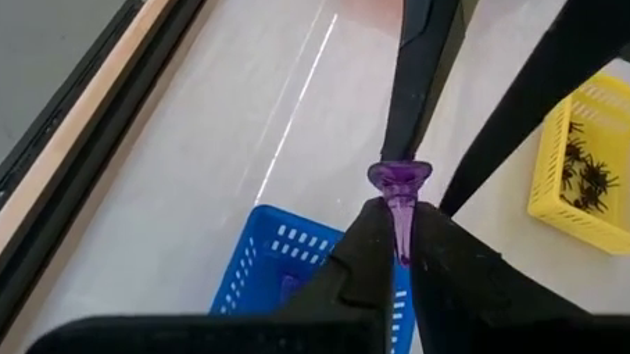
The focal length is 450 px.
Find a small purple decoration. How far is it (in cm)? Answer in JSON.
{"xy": [398, 178], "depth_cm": 11.2}
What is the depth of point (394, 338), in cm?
26.6
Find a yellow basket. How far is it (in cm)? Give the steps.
Location: (629, 122)
Endpoints: (603, 248), (615, 78)
Size in the image = √((615 - 603)² + (248 - 78)²) = 170 px
Real size ≈ 15.5 cm
Distance from the camera = focal length × real size / size in the image = 450 × 15.5 / 170 = 41.0 cm
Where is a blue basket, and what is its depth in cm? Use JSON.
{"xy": [283, 247], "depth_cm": 30.5}
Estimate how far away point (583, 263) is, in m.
0.381
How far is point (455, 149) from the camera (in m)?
0.397
